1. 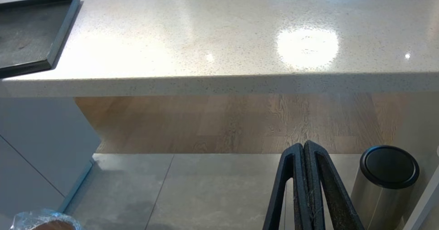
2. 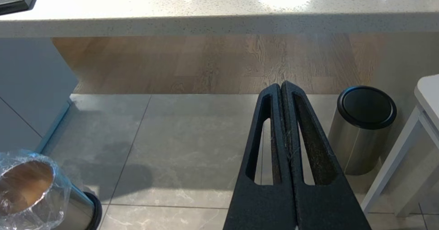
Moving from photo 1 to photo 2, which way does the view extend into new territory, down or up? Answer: down
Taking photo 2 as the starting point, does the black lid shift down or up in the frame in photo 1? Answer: down
